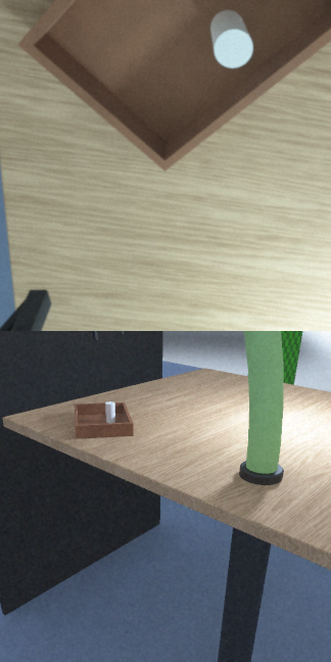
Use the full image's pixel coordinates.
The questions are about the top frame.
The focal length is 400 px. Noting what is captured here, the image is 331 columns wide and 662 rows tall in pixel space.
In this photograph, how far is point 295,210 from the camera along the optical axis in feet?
1.308

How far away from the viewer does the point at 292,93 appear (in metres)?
0.329

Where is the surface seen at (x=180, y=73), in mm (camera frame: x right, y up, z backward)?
(12, 75, -322)

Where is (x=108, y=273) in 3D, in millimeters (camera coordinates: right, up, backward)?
(-64, -123, -462)

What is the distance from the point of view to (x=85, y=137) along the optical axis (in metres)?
0.364

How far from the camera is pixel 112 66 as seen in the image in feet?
1.060

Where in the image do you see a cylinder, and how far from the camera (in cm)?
[231,39], 25.3 cm

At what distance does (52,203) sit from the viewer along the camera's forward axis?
1.341 ft

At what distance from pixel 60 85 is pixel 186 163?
0.129 metres

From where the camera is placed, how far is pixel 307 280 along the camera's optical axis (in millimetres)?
456

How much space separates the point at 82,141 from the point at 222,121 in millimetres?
132

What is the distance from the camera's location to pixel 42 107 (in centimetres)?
35.0

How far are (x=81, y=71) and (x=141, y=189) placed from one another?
130 millimetres

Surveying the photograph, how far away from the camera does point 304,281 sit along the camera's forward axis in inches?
18.01

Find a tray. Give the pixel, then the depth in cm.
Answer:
[175,61], 31.7 cm
